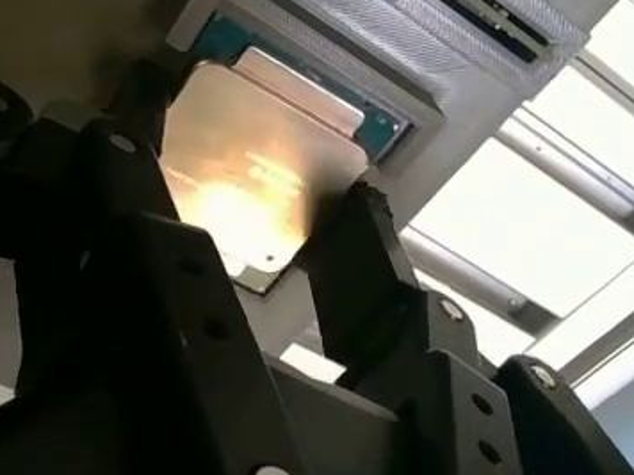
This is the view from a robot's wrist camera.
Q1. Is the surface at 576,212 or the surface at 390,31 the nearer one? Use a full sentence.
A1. Of the surface at 576,212 and the surface at 390,31, the camera is closer to the surface at 390,31.

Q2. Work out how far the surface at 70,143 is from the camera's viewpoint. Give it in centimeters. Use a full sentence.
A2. Measured from the camera, the surface at 70,143 is 10.9 cm away.

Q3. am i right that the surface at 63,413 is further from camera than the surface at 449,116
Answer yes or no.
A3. No.

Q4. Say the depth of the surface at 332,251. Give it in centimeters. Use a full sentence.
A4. Seen from the camera, the surface at 332,251 lies at a depth of 14.9 cm.

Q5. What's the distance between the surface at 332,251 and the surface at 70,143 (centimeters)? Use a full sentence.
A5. The surface at 70,143 lies at a distance from the surface at 332,251 of about 6.1 cm.

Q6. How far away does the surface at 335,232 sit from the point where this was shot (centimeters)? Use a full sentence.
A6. The photo places the surface at 335,232 at a depth of 15.0 cm.

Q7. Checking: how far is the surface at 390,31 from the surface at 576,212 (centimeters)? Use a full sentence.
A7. As the crow flies, the surface at 390,31 to the surface at 576,212 is 7.6 cm.

